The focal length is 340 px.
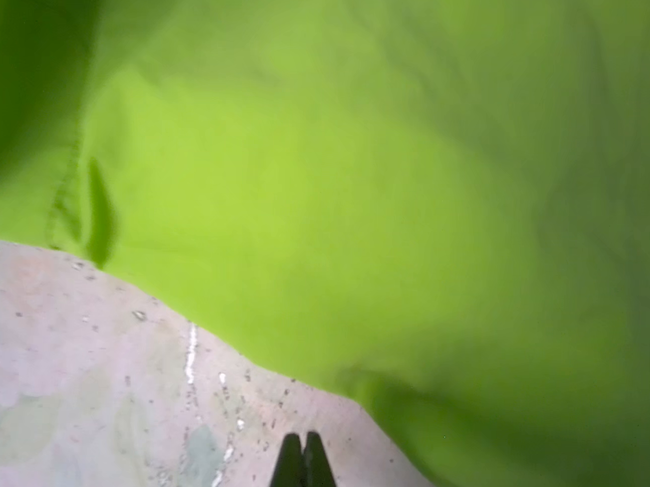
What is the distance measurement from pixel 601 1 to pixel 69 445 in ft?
0.927

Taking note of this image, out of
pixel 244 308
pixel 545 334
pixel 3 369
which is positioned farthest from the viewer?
pixel 3 369

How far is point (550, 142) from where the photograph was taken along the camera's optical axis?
0.397 feet

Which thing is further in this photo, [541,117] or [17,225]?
[17,225]

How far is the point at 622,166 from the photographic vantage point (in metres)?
0.120

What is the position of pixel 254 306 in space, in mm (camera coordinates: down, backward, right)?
(25, -140, -30)

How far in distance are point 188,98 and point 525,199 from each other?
13.5 cm

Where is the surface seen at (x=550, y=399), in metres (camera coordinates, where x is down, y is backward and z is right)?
(0.047, -0.113, 0.072)

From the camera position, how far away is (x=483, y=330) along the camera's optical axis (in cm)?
11.8

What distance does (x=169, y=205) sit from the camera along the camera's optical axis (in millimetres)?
148

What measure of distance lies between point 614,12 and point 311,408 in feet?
0.552

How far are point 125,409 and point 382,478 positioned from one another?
0.122m

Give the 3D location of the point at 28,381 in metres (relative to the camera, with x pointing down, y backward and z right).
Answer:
(0.071, -0.170, -0.163)

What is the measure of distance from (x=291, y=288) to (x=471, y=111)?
89mm

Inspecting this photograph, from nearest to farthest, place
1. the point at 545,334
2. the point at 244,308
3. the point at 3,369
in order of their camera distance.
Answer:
the point at 545,334 < the point at 244,308 < the point at 3,369

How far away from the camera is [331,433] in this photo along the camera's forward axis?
0.430 ft

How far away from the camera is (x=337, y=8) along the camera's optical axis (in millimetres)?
136

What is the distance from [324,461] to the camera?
79 mm

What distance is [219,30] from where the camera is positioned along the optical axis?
144mm

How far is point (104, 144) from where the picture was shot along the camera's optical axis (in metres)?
0.153

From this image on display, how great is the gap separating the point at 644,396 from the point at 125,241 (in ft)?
0.669

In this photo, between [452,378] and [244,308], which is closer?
[452,378]
